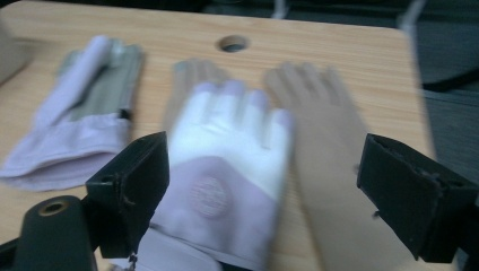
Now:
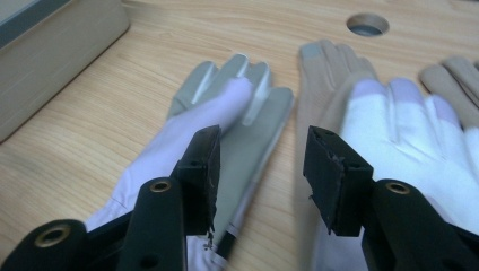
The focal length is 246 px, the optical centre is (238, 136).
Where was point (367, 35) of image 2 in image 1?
[233, 51]
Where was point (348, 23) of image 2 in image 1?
[221, 43]
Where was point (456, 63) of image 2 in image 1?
[285, 66]
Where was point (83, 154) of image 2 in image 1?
out of view
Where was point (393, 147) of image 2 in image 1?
[201, 127]
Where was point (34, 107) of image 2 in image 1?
out of view
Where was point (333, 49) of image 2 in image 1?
[197, 64]
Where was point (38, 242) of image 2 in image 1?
on the gripper
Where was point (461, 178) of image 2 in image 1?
[248, 143]
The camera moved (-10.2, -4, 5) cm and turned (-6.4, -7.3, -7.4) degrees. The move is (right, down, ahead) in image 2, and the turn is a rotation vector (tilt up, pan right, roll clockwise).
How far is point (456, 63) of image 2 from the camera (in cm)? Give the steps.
In image 1: (285, 66)
Lens distortion: small
Corrected for the turn = (285, 66) rotated by (6.4, 7.3, 7.4) degrees = (332, 41)
Parallax in x = 332 - 456 = -124 px
Pixels from centre = 332 - 238 = 94 px
Depth = (focal length * move right - pixels from centre * move ahead) / parallax = (246 * (-10.2) - 94 * 5) / (-124) = (-2509.2 - 470) / (-124) = -2979.2 / (-124) = 24.0 cm
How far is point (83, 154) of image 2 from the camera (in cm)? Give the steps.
In image 1: out of view, so can't triangulate
Depth by eye ~ 24.2 cm
